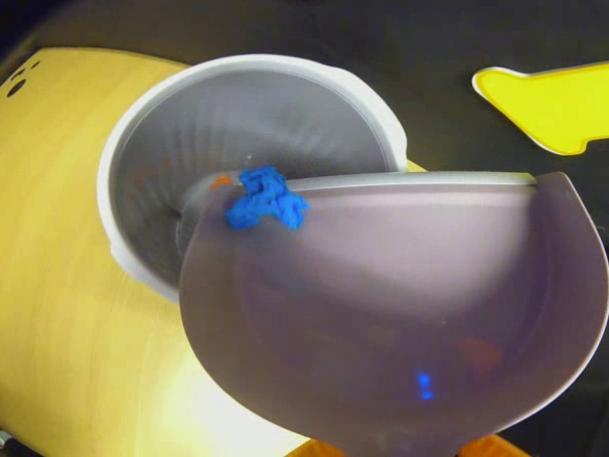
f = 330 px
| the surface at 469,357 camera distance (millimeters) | 129 |
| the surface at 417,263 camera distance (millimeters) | 159 |
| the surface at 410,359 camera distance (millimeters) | 140 |
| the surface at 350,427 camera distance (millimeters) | 109 |
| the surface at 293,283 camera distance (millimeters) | 176 |
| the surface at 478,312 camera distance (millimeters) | 141 |
